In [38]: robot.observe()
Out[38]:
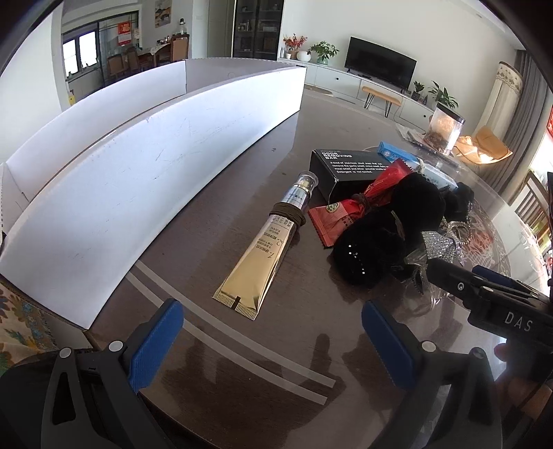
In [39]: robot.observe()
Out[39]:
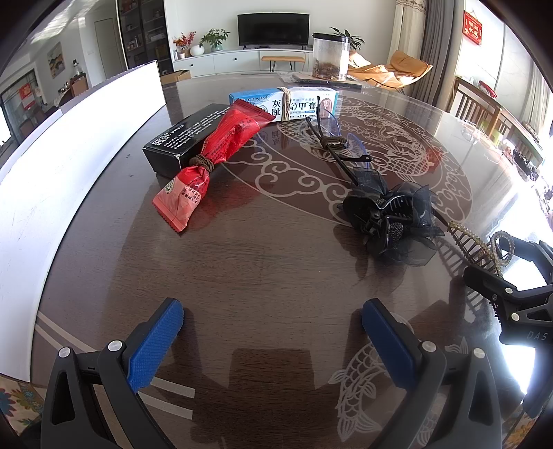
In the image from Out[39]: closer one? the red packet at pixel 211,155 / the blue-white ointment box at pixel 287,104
In the depth comparison of the red packet at pixel 211,155 and the blue-white ointment box at pixel 287,104, the closer one is the red packet.
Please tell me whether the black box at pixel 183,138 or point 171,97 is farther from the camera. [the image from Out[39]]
Out of the black box at pixel 183,138 and point 171,97, the one further from the camera is point 171,97.
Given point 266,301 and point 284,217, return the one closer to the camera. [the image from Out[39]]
Between point 266,301 and point 284,217, the one more in the foreground is point 266,301.
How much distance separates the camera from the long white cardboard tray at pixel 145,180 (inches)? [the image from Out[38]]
The range from the camera to the long white cardboard tray at pixel 145,180 is 5.1 inches.
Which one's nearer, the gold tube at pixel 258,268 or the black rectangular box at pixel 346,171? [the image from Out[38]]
The gold tube at pixel 258,268 and the black rectangular box at pixel 346,171 differ in depth, and the closer of them is the gold tube.
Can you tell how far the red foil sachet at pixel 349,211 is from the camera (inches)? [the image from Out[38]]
Measured from the camera, the red foil sachet at pixel 349,211 is 6.8 inches away.
